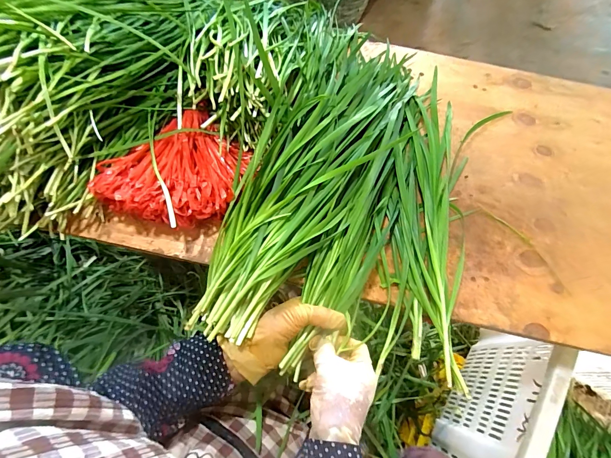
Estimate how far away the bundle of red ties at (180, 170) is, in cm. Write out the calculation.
Edges: (96, 167), (236, 167)
True size ≈ 18.5 cm
Size in pixels = 236 - 96 = 140 px
Focal length ≈ 320 px
Distance from the camera = focal length * true size / size in pixels = 320 * 18.5 / 140 = 42.3 cm
